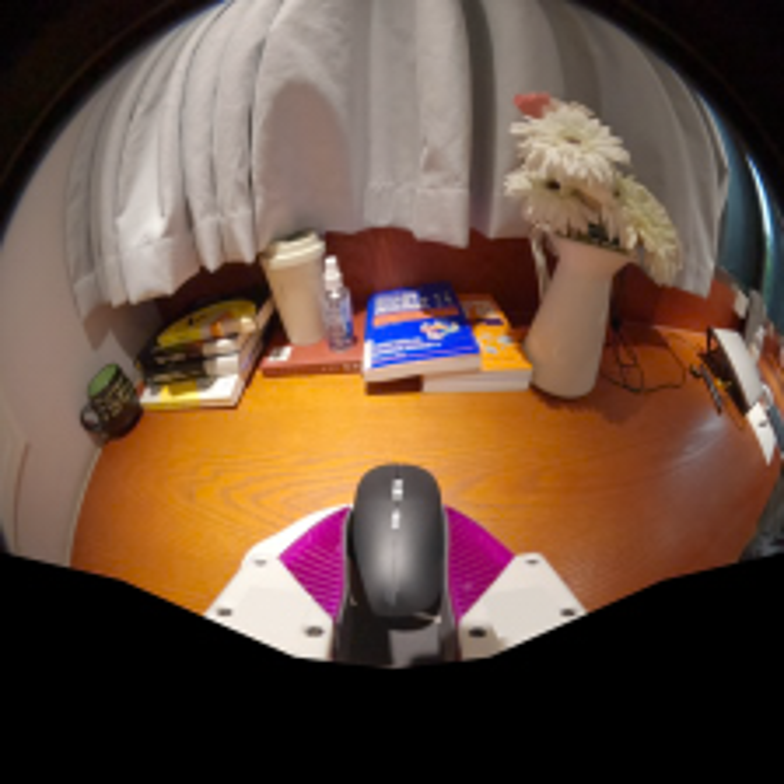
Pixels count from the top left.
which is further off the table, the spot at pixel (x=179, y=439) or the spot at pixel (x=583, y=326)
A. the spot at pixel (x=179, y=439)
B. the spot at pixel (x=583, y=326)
B. the spot at pixel (x=583, y=326)

